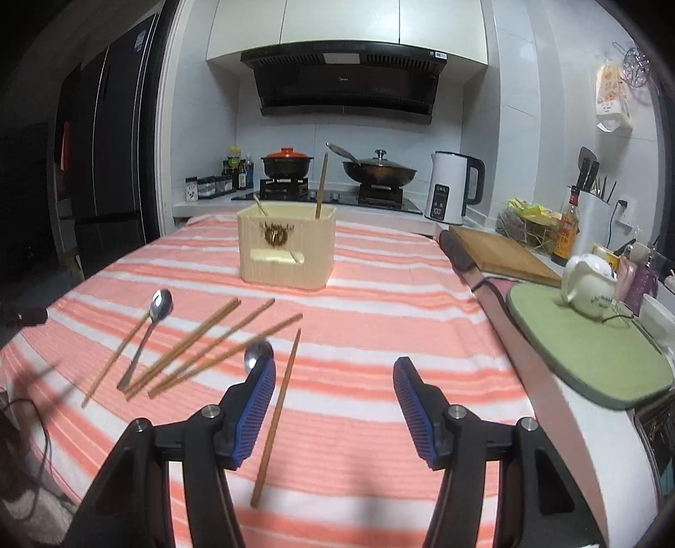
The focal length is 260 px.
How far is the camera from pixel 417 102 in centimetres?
94.7

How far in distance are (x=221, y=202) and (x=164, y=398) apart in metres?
0.895

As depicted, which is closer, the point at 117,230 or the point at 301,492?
the point at 301,492

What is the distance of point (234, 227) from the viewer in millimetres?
779

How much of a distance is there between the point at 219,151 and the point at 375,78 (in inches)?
34.06

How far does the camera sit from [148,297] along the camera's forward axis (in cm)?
38.0

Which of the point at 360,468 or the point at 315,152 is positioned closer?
the point at 360,468

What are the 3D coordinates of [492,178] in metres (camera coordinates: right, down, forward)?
(0.597, -0.424, 0.769)

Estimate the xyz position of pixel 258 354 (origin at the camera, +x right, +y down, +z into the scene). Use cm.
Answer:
(-8.1, 6.8, 26.9)

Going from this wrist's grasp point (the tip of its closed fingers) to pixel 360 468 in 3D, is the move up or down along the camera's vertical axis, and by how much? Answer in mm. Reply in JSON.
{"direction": "down", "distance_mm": 109}

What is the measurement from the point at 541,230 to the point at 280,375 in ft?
2.768

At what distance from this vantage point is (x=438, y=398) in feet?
0.266

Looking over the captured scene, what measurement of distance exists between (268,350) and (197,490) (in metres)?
0.238

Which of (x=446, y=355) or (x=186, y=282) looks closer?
(x=446, y=355)

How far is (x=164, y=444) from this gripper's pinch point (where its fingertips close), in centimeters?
9.0

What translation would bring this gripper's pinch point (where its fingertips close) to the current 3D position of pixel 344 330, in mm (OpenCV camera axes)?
(15, 17, 220)

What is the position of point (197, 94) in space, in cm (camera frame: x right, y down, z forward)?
(-61.9, -90.3, 80.5)

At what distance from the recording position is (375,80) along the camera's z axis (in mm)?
896

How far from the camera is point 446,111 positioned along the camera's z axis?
103.5 cm

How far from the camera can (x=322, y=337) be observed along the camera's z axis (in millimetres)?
335

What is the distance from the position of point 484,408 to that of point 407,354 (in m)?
0.119

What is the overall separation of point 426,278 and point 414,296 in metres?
0.081

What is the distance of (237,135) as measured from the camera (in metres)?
1.253

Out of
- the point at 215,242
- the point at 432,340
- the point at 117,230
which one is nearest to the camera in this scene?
the point at 432,340

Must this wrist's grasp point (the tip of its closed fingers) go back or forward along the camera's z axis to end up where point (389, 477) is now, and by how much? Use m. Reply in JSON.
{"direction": "forward", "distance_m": 0.039}

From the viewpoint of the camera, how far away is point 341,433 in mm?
210

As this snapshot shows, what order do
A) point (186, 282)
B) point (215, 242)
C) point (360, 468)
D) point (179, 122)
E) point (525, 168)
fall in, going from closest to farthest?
point (360, 468) → point (186, 282) → point (215, 242) → point (525, 168) → point (179, 122)
